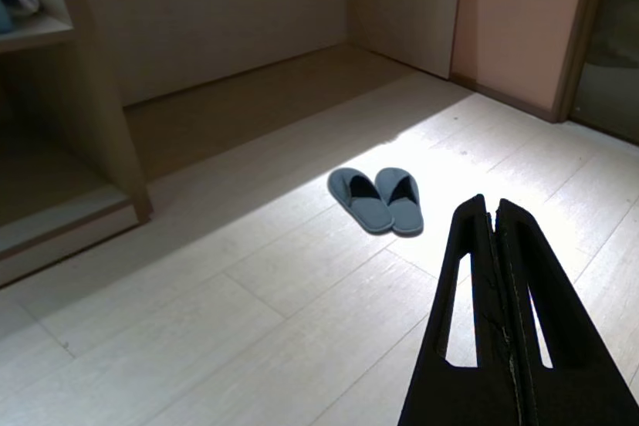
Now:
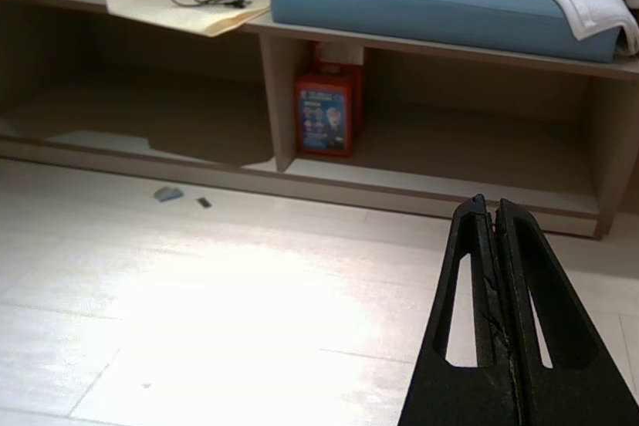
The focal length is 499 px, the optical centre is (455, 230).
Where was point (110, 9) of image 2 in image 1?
out of view
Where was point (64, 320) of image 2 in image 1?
out of view
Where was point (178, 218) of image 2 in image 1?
out of view
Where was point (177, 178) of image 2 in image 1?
out of view
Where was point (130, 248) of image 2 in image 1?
out of view
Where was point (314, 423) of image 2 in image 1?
out of view
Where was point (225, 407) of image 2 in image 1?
out of view
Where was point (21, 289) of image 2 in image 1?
out of view
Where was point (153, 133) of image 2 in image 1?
out of view
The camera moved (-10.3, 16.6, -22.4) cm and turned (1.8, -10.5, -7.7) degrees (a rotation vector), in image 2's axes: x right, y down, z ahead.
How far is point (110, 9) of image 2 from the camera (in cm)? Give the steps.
In image 1: out of view, so can't triangulate
Estimated depth ~ 97.4 cm
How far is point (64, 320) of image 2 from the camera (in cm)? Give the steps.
In image 1: out of view, so can't triangulate
Estimated depth ~ 90.0 cm
